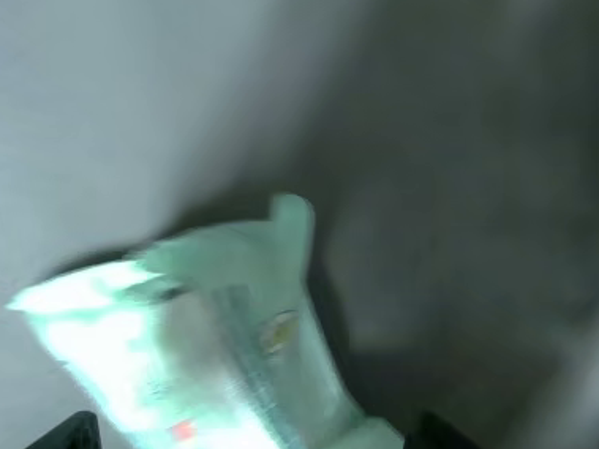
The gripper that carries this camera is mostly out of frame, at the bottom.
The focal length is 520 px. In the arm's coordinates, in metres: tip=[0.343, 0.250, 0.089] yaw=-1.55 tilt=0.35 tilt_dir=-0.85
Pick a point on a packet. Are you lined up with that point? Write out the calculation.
Packet: pixel (215, 392)
Spot straight below the gripper: (214, 370)
Offset right in the picture ≈ 0.000 m
Offset up in the picture ≈ -0.006 m
Picture right, in the arm's axes = (cos(yaw), sin(yaw)) = (cos(-1.55), sin(-1.55)) = (0.021, -1.000)
Picture up, in the arm's axes = (-sin(yaw), cos(yaw)) = (1.000, 0.021)
Move = offset right · picture right + offset up · picture up = 0.000 · (0.021, -1.000) + (-0.006) · (1.000, 0.021) = (-0.006, 0.000) m
Goal = tip + move = (0.343, 0.250) + (-0.006, 0.000) = (0.337, 0.250) m
Length of the move = √((-0.006)² + 0.000²) = 0.006 m
Lined up (within 0.02 m)? 0.006 < 0.02, so yes
